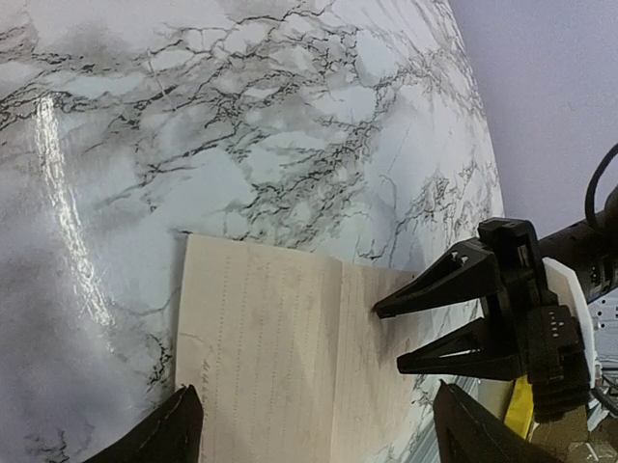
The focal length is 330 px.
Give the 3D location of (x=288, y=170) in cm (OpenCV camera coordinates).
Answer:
(-1.3, -3.4, 15.9)

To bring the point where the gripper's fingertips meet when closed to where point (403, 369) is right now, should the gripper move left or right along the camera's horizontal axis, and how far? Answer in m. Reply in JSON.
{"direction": "right", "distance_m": 0.057}

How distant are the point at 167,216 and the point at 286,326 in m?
0.075

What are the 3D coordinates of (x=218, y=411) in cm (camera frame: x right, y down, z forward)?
(-4.1, 7.3, 12.1)

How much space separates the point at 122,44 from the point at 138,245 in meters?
0.079

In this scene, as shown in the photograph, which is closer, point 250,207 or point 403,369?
point 250,207

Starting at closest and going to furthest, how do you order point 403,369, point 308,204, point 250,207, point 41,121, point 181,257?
point 41,121
point 181,257
point 250,207
point 308,204
point 403,369

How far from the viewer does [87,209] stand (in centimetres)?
9.1

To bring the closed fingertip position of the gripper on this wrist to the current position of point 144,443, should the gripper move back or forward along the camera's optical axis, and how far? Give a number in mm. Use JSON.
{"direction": "back", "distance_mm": 34}

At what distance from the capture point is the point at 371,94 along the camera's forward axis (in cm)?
22.1

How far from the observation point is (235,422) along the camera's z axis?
0.413 feet

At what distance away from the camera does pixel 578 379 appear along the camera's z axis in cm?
8.3

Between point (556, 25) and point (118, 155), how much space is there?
28.04 inches

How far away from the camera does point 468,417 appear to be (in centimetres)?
6.9

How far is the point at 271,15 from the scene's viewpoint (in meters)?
0.154

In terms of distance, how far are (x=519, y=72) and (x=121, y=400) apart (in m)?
0.716

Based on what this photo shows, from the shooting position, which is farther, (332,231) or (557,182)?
(557,182)

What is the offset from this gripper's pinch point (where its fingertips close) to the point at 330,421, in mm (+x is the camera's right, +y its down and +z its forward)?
(8, 54, 78)

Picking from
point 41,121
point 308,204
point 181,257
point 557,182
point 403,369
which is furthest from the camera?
point 557,182

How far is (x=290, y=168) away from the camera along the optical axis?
0.159 metres

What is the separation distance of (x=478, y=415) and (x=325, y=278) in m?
0.113

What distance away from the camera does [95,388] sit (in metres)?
0.087

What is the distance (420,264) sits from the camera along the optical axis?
25.9 centimetres

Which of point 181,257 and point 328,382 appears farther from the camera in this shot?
point 328,382

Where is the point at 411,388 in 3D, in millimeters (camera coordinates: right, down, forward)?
(81, 125, 245)

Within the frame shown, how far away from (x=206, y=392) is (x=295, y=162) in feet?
0.380

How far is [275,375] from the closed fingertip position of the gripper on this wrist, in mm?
57
